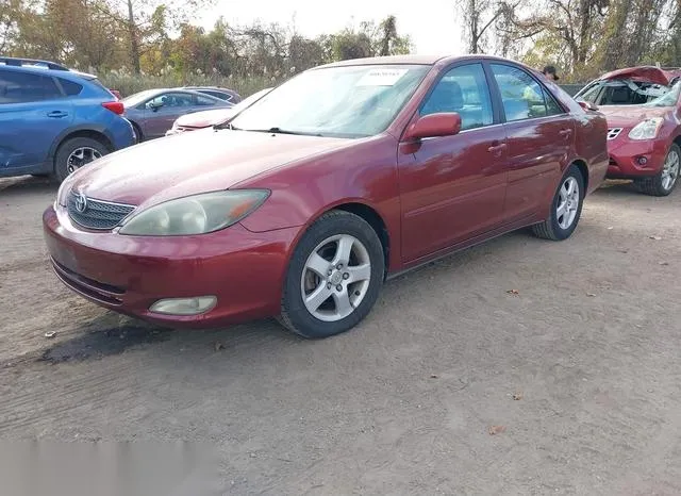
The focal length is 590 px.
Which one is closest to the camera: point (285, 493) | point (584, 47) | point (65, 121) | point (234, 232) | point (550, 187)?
point (285, 493)

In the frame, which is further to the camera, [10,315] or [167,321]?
[10,315]

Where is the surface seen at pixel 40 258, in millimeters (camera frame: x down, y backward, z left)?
(83, -4836, 2469)

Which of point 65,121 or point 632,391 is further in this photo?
point 65,121

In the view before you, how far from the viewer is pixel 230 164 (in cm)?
325

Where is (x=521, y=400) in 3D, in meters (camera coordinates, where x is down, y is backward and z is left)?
(0.74, -2.83, -0.87)

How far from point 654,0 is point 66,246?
1939 cm

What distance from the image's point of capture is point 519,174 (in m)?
4.54

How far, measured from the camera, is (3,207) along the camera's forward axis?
6.88 metres

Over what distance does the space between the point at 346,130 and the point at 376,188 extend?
52cm

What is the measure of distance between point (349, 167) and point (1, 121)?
560 centimetres

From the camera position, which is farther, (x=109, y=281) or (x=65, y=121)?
(x=65, y=121)

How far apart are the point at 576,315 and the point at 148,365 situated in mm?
2636

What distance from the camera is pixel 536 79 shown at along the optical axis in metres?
5.01

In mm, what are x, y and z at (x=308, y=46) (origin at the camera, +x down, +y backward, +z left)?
(-10487, -30516, 1688)

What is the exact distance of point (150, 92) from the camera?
1230cm

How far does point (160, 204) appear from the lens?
2.92 meters

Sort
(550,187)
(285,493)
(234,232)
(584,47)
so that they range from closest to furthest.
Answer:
(285,493) < (234,232) < (550,187) < (584,47)

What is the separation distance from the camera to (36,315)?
3.73 meters

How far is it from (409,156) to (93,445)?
91.6 inches

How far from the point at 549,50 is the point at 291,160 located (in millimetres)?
25055

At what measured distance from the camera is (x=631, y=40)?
1841 cm

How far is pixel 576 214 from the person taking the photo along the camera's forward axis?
558cm
